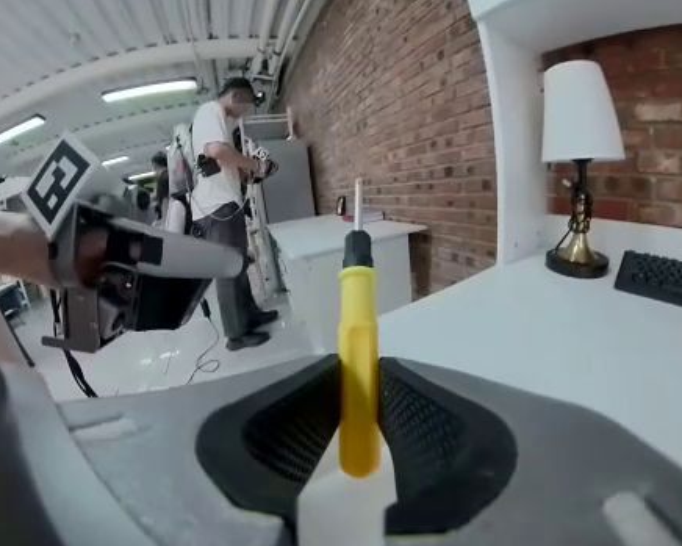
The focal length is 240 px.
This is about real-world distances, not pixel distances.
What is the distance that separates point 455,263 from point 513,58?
0.76 m

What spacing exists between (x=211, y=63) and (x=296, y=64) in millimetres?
1355

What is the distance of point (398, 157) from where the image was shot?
106.8 cm

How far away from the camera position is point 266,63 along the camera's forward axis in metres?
2.06

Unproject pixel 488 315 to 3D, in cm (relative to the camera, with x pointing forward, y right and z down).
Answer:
(29.3, 20.3, 6.3)

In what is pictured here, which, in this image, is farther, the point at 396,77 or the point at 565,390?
the point at 396,77

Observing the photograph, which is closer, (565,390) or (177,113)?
(565,390)

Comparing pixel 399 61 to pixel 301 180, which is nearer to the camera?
pixel 399 61

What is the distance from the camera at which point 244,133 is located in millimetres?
2420

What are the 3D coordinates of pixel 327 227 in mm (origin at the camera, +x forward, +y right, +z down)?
(1322, -78, -256)

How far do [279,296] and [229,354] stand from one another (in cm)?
86.1

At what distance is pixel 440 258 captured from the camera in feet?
3.30

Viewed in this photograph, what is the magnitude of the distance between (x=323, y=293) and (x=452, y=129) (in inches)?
31.69

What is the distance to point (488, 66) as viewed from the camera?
0.970ft

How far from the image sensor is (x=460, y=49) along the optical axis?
0.55 meters

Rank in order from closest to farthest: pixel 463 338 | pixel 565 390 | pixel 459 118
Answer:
1. pixel 565 390
2. pixel 463 338
3. pixel 459 118

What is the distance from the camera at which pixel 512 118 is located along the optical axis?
1.116ft

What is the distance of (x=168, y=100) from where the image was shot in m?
2.93

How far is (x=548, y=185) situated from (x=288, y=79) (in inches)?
124.70

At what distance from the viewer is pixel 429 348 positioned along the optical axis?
26.2 cm

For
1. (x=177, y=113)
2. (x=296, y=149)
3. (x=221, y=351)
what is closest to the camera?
(x=221, y=351)

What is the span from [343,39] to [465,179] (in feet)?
4.43

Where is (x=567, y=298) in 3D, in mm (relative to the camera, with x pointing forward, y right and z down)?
(271, 340, 49)
